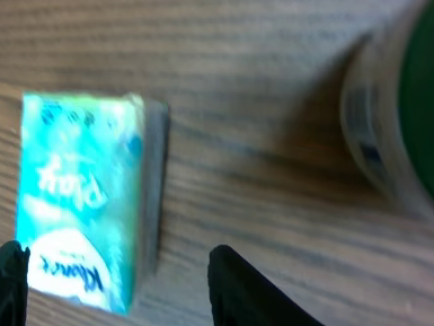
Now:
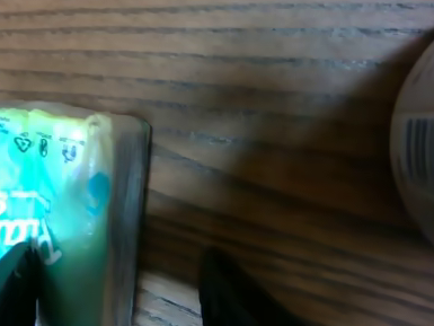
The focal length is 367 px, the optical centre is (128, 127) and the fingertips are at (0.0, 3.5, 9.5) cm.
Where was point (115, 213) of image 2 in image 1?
[146, 168]
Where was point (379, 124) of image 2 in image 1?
[334, 100]
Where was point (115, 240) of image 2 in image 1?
[145, 188]
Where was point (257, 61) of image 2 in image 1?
[248, 58]
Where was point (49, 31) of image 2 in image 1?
[90, 38]
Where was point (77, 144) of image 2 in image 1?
[118, 117]
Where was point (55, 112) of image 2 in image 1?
[99, 94]
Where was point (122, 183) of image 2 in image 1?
[150, 147]
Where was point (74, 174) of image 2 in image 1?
[117, 138]
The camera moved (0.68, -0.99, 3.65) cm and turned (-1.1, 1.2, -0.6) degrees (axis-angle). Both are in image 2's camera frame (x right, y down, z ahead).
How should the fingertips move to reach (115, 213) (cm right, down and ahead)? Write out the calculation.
Match in image 1: (146, 168)
Lens distortion: small
With the camera's turn undone = (146, 168) rotated by (1.1, -1.2, 0.6) degrees = (138, 161)
Disparity in y = 161 − 213 = -52 px
Pixels from centre = 161 − 127 = 34 px
Depth = (focal length × move down − pixels from centre × move ahead) / disparity = (367 × (-0.99) − 34 × 3.65) / (-52) = (-363.33 − 124.1) / (-52) = -487.43 / (-52) = 9.4 cm
Right of the camera = (x − centre x) × depth / focal length = (115 − 128) × 9.4 / 367 = -0.3 cm
Down from the camera = (y − centre y) × depth / focal length = (213 − 127) × 9.4 / 367 = 2.2 cm
From the fingertips = (right, down, depth) − fingertips = (-0.3, 2.2, 9.4) − (0.0, 3.5, 9.5) = (-0.3, -1.3, -0.1) cm
Would closing now pinch that exact spot? maybe
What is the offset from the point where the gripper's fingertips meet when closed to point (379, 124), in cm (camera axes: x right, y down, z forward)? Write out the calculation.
Match in image 1: (334, 100)
Lens distortion: small
With the camera's turn undone = (334, 100) rotated by (1.1, -1.2, 0.6) degrees = (325, 95)
Disparity in x = 325 − 379 = -54 px
Pixels from centre = 325 − 128 = 197 px
Depth = (focal length × move right − pixels from centre × move ahead) / disparity = (367 × 0.68 − 197 × 3.65) / (-54) = (249.56 − 719.05) / (-54) = -469.49 / (-54) = 8.7 cm
Right of the camera = (x − centre x) × depth / focal length = (379 − 128) × 8.7 / 367 = 6.0 cm
Down from the camera = (y − centre y) × depth / focal length = (124 − 127) × 8.7 / 367 = -0.1 cm
From the fingertips = (right, down, depth) − fingertips = (6.0, -0.1, 8.7) − (0.0, 3.5, 9.5) = (6.0, -3.6, -0.8) cm
Would closing now pinch that exact spot? no
